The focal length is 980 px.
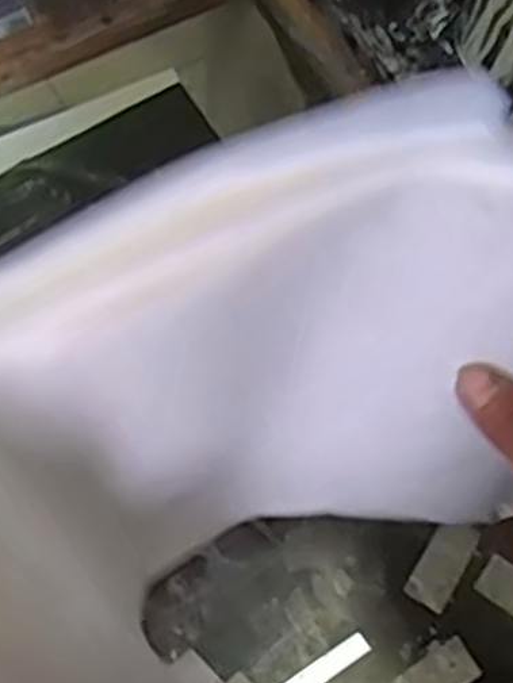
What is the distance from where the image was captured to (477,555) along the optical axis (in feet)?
1.989

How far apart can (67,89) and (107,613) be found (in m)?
1.329

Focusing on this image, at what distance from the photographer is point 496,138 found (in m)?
0.307

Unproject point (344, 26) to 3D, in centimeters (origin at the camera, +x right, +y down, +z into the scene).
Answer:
(6.7, -24.0, 74.7)

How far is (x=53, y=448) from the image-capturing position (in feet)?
1.235

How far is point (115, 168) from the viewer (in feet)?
2.330

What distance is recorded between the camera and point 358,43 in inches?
29.19

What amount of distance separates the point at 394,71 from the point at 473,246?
42.4 centimetres

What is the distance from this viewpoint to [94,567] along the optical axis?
418 millimetres

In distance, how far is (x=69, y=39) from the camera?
739mm

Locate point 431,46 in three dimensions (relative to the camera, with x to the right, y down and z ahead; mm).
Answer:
(132, -224, 747)

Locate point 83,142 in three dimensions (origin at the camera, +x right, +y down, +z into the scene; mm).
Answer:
(-124, -142, 699)

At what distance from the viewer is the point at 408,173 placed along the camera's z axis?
31.8cm

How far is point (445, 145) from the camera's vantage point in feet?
1.011
